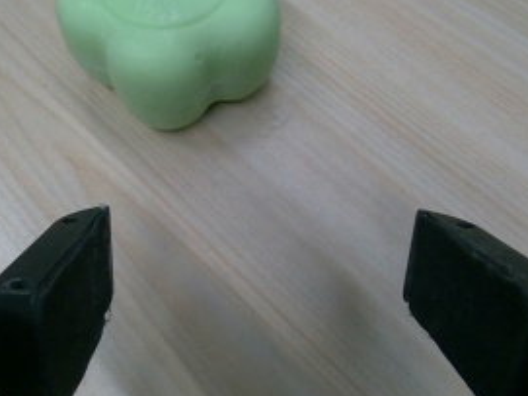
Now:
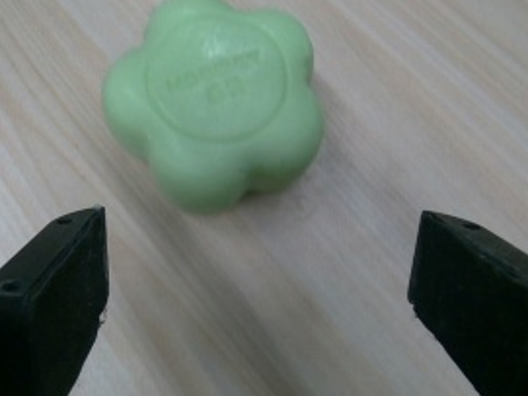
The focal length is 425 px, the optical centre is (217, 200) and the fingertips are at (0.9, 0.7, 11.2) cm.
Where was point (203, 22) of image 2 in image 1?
out of view
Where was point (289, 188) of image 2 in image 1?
[258, 98]
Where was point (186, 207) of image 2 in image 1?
[151, 115]
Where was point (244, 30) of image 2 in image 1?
out of view
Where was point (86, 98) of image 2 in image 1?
[52, 42]
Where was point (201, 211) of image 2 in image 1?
[170, 128]
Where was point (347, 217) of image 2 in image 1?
[324, 121]
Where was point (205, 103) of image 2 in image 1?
out of view
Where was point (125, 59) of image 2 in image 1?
out of view
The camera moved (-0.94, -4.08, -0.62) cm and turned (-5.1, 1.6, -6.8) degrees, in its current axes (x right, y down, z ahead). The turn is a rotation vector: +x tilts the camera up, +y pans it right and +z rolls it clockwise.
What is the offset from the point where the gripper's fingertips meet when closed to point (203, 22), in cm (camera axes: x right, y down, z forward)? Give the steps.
Match in image 1: out of view, so can't triangulate
Depth by eye ≈ 12.0 cm
Right of the camera = (x − centre x) × depth / focal length = (203 − 217) × 12.0 / 425 = -0.4 cm
Down from the camera = (y − centre y) × depth / focal length = (22 − 200) × 12.0 / 425 = -5.0 cm
Offset = (right, down, depth) − fingertips = (-0.4, -5.0, 12.0) − (0.9, 0.7, 11.2) = (-1.3, -5.7, 0.8) cm
Between the fingers? no
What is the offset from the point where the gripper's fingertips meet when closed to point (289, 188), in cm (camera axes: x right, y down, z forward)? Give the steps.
Match in image 1: (258, 98)
Lens distortion: small
With the camera's turn undone = (258, 98) rotated by (5.1, -1.6, 6.8) degrees = (261, 62)
Disparity in y = 62 − 188 = -126 px
Pixels from centre = 62 − 200 = -138 px
Depth = (focal length × move down − pixels from centre × move ahead) / disparity = (425 × (-4.08) − (-138) × (-0.62)) / (-126) = (-1734 − 85.56) / (-126) = -1819.56 / (-126) = 14.4 cm
Right of the camera = (x − centre x) × depth / focal length = (289 − 217) × 14.4 / 425 = 2.4 cm
Down from the camera = (y − centre y) × depth / focal length = (188 − 200) × 14.4 / 425 = -0.4 cm
Offset = (right, down, depth) − fingertips = (2.4, -0.4, 14.4) − (0.9, 0.7, 11.2) = (1.5, -1.1, 3.2) cm
Between the fingers? no
